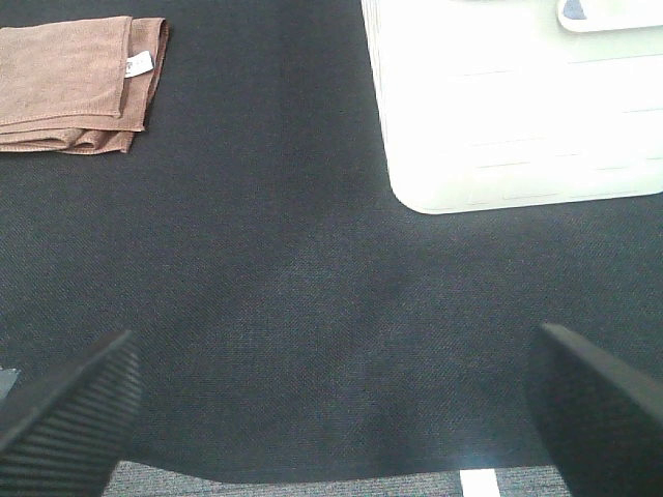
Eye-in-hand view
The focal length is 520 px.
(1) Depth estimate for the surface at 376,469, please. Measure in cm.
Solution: 30.6 cm.
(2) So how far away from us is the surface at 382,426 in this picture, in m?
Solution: 0.318 m.
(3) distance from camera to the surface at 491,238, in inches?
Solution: 15.2 in.
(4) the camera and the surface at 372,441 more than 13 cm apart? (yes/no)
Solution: Yes.
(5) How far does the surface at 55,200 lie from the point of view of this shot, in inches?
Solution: 16.8 in.
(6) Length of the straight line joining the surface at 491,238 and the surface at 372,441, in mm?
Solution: 169 mm.
